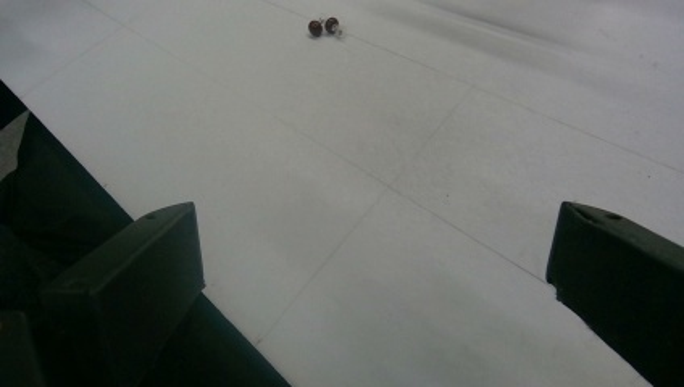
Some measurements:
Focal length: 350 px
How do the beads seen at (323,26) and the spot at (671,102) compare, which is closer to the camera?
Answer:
The spot at (671,102).
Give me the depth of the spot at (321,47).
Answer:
~26.8cm.
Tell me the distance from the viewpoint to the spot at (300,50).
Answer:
~27.0cm.
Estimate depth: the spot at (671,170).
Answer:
~18.3cm.
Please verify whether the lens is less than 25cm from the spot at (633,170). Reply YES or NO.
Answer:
YES.
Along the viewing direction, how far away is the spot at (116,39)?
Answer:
~31.6cm.
